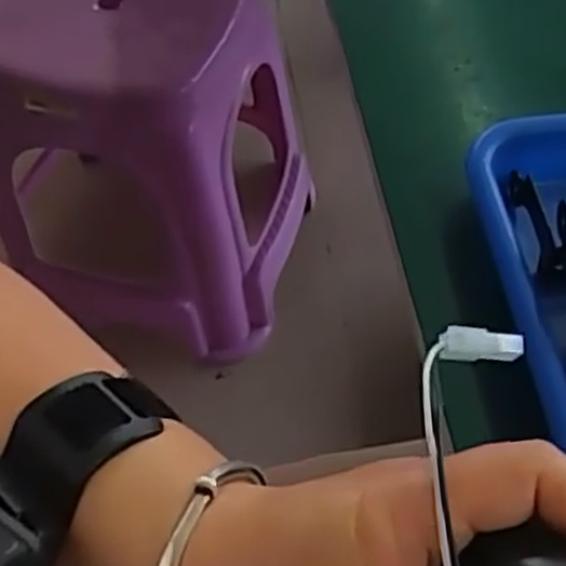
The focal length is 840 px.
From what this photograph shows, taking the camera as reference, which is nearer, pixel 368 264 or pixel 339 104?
pixel 368 264

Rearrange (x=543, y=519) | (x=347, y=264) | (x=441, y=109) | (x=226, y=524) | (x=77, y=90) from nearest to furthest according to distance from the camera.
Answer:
(x=543, y=519) → (x=226, y=524) → (x=441, y=109) → (x=77, y=90) → (x=347, y=264)

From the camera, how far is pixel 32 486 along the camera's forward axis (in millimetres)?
275

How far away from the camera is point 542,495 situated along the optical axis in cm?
21.2

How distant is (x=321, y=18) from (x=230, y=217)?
61.7 cm

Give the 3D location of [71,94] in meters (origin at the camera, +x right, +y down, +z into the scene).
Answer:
(-0.210, -0.192, 0.871)

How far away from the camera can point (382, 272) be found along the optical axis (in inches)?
50.22

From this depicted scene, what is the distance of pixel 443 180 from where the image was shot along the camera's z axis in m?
0.387

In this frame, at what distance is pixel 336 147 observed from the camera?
67.39 inches

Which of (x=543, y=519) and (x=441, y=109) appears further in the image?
(x=441, y=109)

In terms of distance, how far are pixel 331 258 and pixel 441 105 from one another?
88.7 cm

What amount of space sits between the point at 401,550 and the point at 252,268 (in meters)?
0.912

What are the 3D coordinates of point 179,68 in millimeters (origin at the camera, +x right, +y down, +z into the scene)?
(-104, -222, 872)

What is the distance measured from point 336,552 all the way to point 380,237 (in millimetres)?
1072

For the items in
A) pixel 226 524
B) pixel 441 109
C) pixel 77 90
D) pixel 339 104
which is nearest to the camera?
pixel 226 524

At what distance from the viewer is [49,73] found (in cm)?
88.2

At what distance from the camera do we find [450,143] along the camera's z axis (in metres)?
0.390

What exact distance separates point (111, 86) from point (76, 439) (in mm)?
658

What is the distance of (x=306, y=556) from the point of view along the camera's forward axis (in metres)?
0.218

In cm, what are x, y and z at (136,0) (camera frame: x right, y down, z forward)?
(-16.4, -32.2, 96.3)

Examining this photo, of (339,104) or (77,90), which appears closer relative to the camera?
(77,90)

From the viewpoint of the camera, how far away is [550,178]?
14.24 inches

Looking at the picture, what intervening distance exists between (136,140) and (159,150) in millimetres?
27
